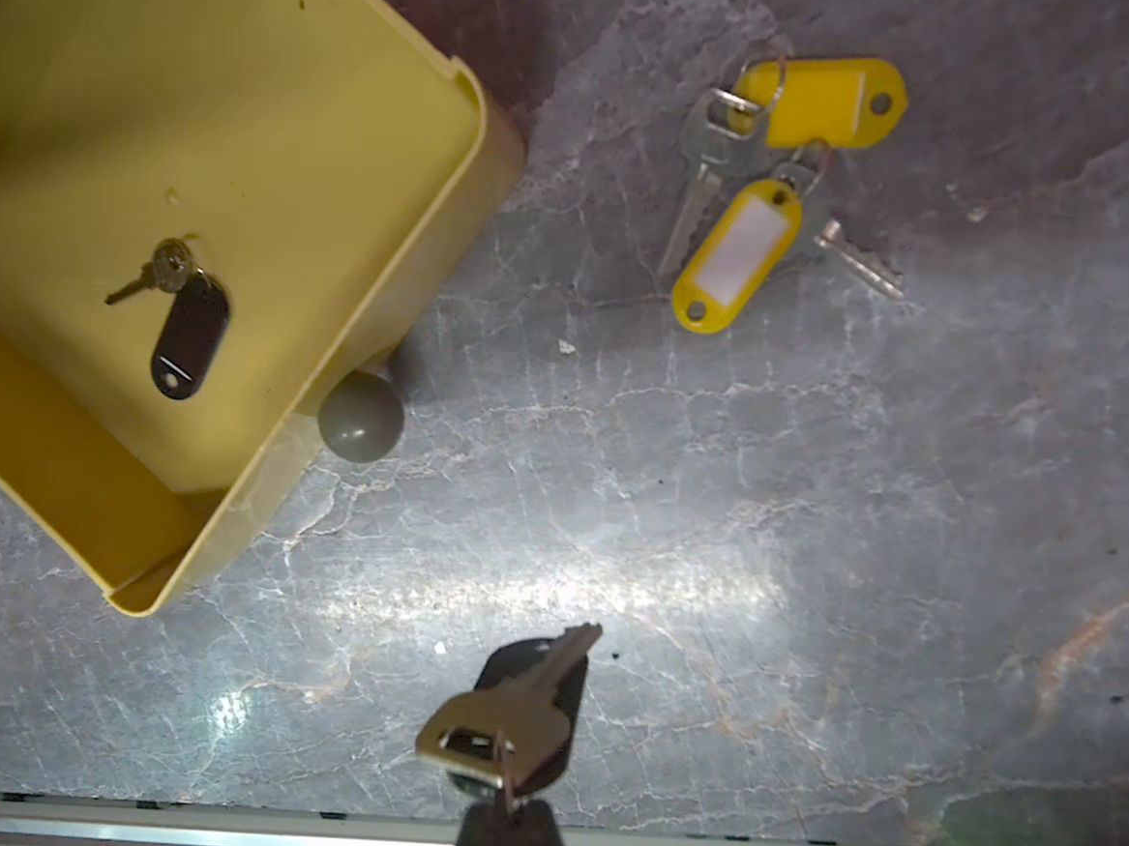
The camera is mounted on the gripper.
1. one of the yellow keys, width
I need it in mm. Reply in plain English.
The width of one of the yellow keys is 23mm.
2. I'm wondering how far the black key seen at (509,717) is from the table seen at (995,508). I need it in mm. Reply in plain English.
The segment joining the table and the black key has a length of 192mm.
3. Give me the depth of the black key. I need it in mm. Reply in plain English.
From the viewpoint of this photo, the black key is 105mm away.
